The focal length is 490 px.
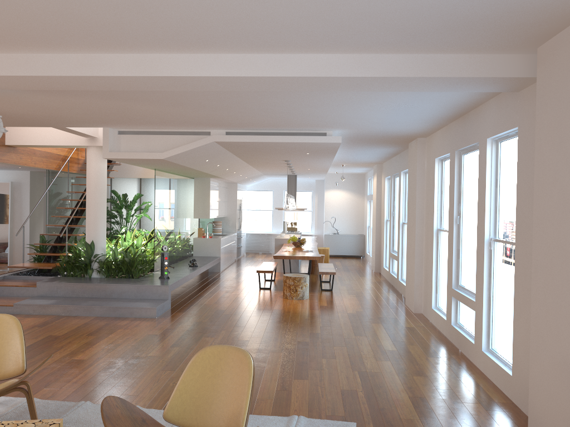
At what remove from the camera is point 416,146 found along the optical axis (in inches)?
301

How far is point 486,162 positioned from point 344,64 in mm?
2029

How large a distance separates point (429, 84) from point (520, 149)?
958mm

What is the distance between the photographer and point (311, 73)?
3.79m

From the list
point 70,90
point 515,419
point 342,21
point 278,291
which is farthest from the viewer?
point 278,291

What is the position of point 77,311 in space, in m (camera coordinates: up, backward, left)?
(-1.40, -7.05, 2.97)

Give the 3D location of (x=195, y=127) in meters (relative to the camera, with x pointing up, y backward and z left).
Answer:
(1.21, -6.89, 1.25)

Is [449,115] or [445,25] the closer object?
[445,25]

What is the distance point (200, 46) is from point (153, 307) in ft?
14.4

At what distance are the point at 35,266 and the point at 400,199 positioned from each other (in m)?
6.72

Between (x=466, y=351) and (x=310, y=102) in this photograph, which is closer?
(x=310, y=102)

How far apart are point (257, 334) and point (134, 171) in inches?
304

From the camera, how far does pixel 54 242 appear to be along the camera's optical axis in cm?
929

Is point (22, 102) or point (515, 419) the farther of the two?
point (22, 102)

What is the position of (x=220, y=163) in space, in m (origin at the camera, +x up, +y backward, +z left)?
(0.94, -9.35, 1.23)

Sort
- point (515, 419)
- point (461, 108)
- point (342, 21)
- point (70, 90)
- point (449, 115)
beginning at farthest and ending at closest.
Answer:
point (449, 115) > point (461, 108) > point (70, 90) > point (515, 419) > point (342, 21)

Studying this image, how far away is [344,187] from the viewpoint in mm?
16252

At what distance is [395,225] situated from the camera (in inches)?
419

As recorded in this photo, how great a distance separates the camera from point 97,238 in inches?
327

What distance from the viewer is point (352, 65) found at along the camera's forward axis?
149 inches

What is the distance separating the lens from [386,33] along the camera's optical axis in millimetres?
3305

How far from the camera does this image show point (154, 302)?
289 inches

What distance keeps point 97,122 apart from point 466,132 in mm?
4711
